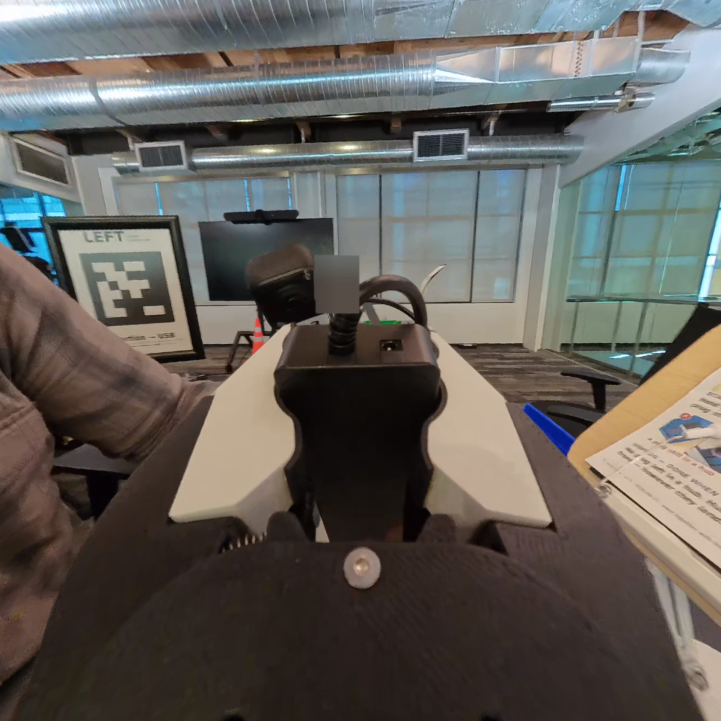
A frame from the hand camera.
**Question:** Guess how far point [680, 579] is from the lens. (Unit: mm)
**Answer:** 187 mm.

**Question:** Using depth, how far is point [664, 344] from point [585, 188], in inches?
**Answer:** 97 in.

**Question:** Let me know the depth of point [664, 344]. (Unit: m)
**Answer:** 4.23 m.

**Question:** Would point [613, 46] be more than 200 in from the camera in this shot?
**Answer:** No.

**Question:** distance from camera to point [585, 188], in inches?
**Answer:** 172 in.

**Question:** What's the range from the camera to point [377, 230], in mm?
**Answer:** 4973 mm.

